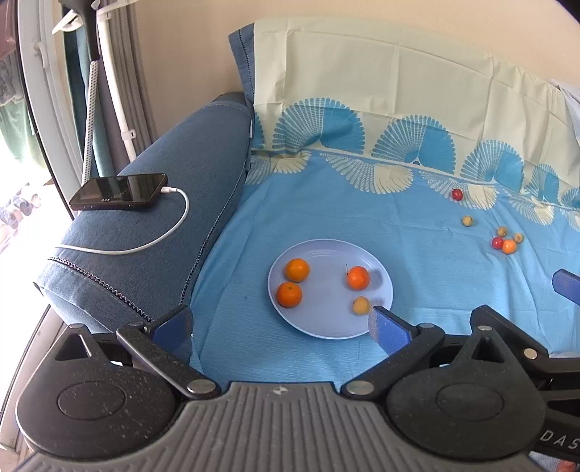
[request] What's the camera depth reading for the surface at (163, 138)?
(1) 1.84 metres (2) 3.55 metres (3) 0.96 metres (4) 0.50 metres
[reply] 4
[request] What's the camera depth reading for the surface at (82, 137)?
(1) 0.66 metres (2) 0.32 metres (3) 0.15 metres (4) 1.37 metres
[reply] 1
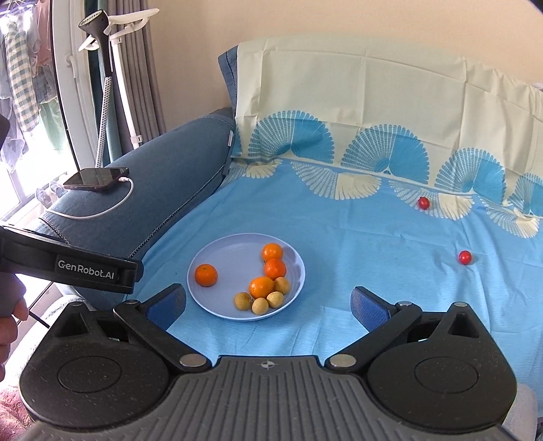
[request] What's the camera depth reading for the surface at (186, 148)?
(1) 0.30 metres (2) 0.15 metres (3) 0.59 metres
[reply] 3
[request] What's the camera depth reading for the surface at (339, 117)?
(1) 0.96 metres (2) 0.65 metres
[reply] 2
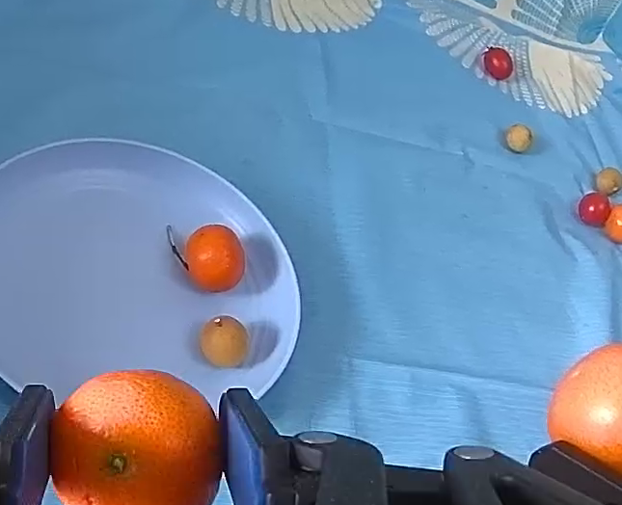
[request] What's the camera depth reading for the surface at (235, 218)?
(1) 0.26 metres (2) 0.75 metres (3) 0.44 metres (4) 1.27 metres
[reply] 3
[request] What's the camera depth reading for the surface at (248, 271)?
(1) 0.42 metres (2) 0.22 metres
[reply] 1
